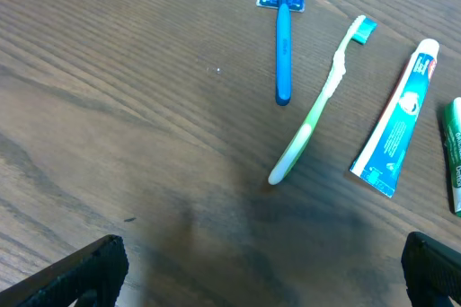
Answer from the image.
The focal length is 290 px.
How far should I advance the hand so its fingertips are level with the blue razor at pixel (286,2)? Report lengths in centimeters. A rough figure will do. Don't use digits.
Twenty-two centimetres
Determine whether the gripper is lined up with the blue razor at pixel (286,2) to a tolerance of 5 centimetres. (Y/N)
N
